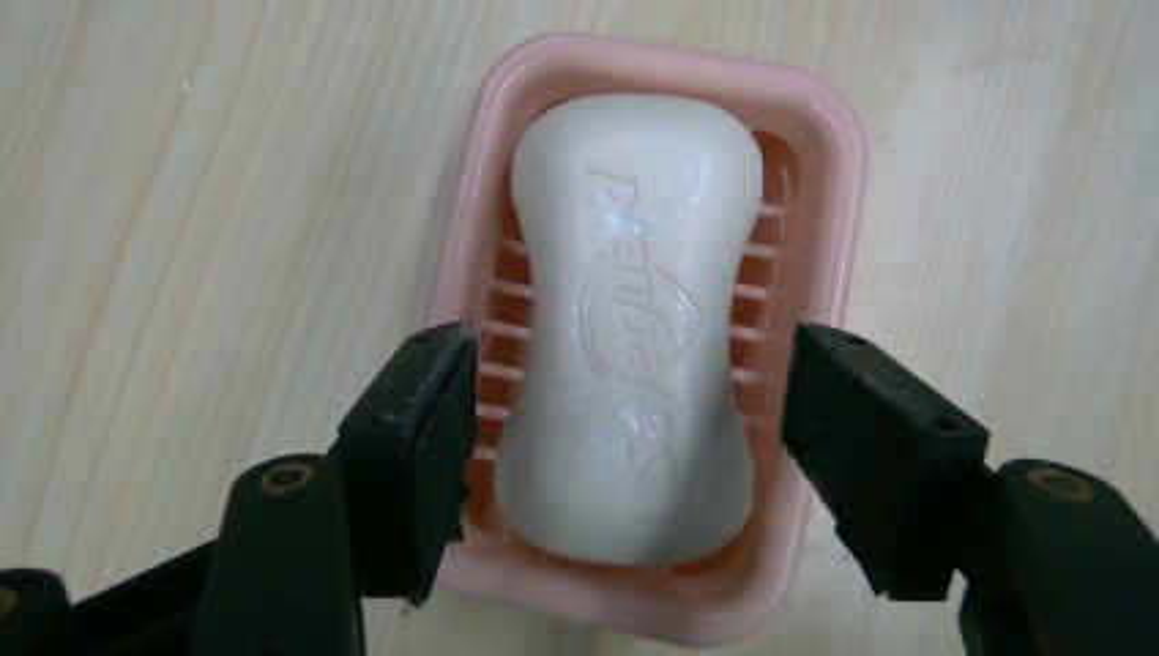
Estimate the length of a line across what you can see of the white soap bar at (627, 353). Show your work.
True span ~ 8.9 cm
Edge pixels: (622, 561), (635, 97)
Span in the image = sqrt((635 - 622)**2 + (561 - 97)**2) = 464 px
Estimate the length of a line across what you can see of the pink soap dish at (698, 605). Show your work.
True span ~ 12.3 cm
Edge pixels: (578, 622), (683, 52)
Span in the image = sqrt((683 - 578)**2 + (622 - 52)**2) = 580 px
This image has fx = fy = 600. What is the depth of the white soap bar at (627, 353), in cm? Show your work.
Depth = focal length * true span / span in the image = 600 * 8.9 / 464 = 11.5 cm
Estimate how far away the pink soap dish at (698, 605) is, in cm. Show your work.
Depth = focal length * true span / span in the image = 600 * 12.3 / 580 = 12.7 cm
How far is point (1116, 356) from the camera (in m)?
0.148
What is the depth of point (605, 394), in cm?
10.8
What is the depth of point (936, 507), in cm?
7.0
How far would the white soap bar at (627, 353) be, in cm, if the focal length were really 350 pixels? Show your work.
Depth = focal length * true span / span in the image = 350 * 8.9 / 464 = 6.7 cm
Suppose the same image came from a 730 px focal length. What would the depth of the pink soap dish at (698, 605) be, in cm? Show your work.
Depth = focal length * true span / span in the image = 730 * 12.3 / 580 = 15.5 cm
